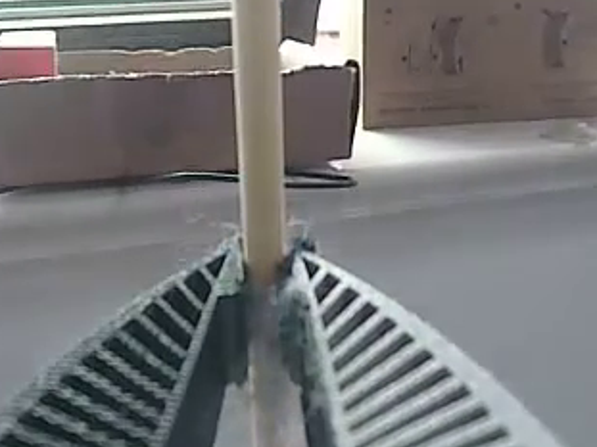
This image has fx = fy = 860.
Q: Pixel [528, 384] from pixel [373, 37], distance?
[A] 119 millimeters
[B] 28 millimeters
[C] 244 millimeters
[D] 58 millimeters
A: C
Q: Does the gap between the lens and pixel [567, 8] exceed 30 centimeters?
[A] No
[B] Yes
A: B
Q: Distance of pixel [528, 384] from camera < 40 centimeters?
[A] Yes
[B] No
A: B
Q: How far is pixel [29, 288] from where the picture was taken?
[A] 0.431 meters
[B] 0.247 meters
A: A
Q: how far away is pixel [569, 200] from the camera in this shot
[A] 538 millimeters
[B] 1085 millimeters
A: A
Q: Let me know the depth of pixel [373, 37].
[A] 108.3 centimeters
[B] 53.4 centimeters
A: B
